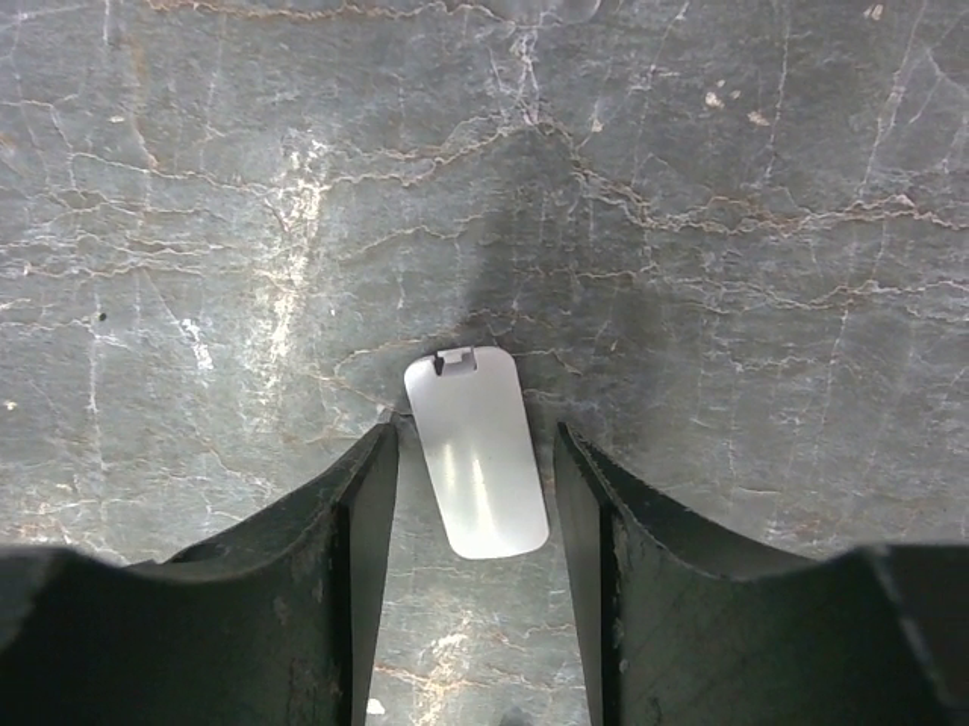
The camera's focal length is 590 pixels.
**Question:** How much is the width of the small white cover in mm? Roughly is fine.
**Answer:** Around 27 millimeters

**Question:** From the camera, how far is the small white cover in mm? Roughly is fine.
**Answer:** Around 149 millimeters

